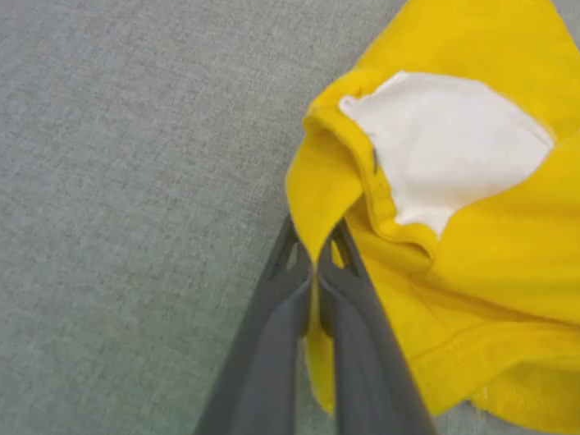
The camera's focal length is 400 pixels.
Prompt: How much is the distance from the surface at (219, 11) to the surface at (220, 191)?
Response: 9.7 cm

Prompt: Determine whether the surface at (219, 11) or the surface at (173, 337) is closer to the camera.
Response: the surface at (173, 337)

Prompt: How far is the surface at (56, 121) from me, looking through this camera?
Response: 15.6 cm

